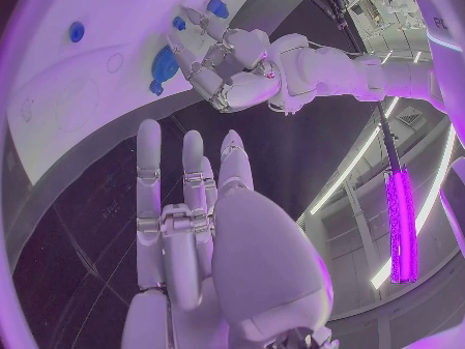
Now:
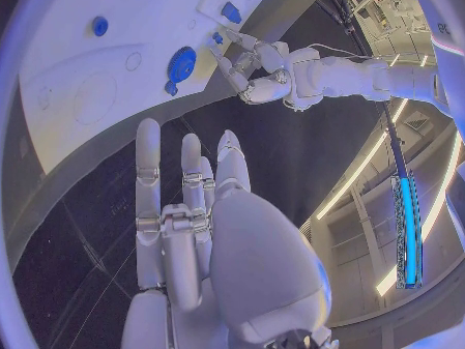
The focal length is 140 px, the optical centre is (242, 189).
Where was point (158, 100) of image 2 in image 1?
[144, 101]
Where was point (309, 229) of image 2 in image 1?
[303, 224]
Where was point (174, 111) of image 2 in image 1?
[161, 111]
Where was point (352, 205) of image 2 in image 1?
[345, 200]
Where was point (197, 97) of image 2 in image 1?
[184, 96]
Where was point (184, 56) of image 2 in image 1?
[169, 54]
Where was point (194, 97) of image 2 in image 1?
[181, 96]
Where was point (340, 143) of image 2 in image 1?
[332, 138]
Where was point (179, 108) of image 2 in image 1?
[167, 107]
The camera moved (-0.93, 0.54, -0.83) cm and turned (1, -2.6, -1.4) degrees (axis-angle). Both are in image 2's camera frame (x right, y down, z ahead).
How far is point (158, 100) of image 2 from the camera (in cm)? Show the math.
Same point in image 1: (144, 101)
Lens distortion: too large to triangulate
Depth ≈ 23.3 cm
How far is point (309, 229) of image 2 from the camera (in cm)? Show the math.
Same point in image 1: (303, 224)
Lens distortion: too large to triangulate
Depth ≈ 183.0 cm
